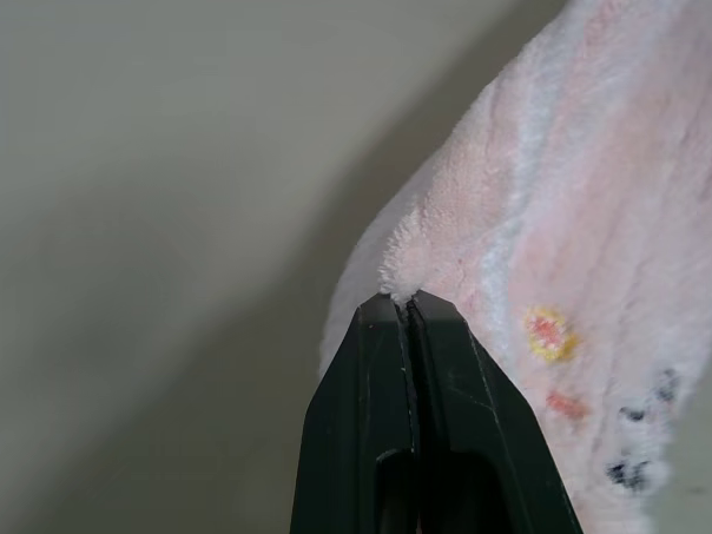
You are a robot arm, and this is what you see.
Seen from the camera, the spot at [197, 301] lies at a depth of 145 mm.
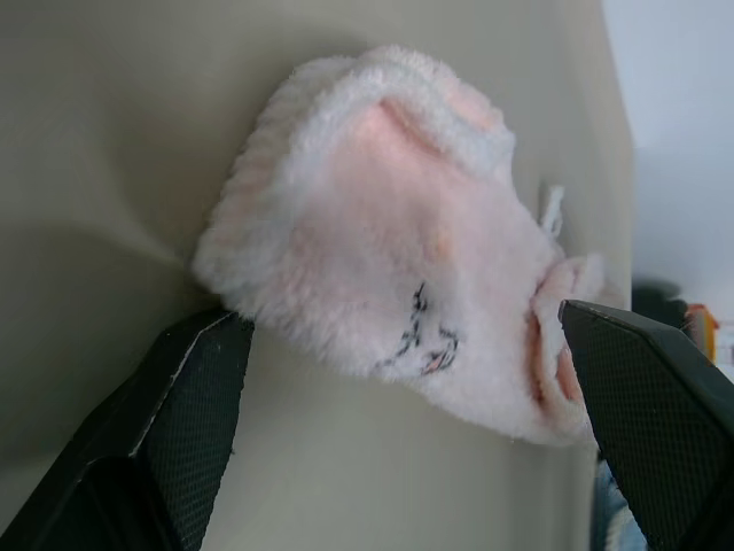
Seen from the camera, the spot at [664, 441] lies at a depth of 66 mm.
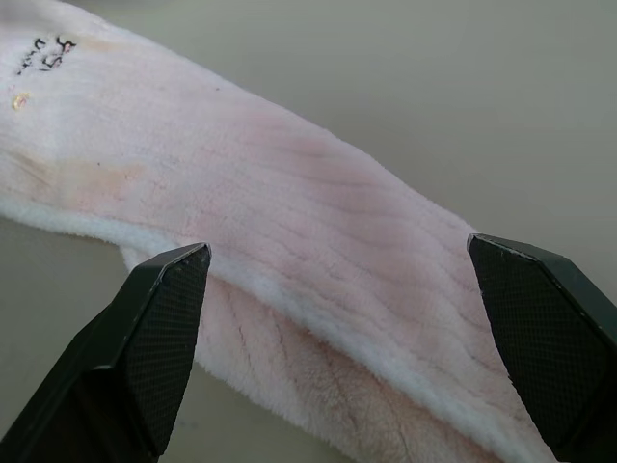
Seen from the camera, the spot at [259, 169] lies at a depth of 161 mm.
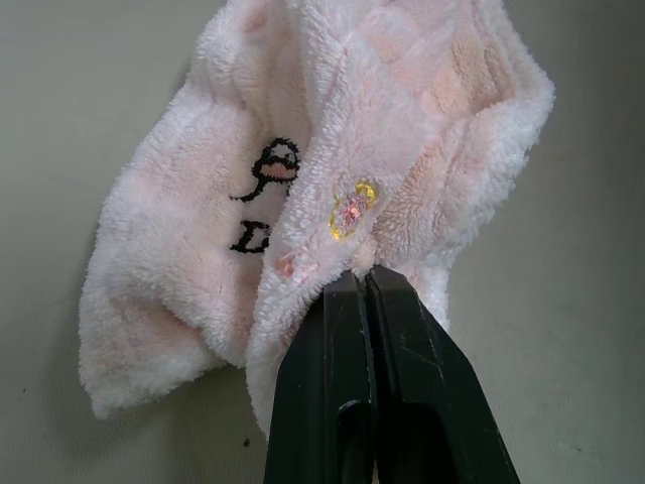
Seen from the camera, the spot at [174, 319] lies at a depth of 98 mm.
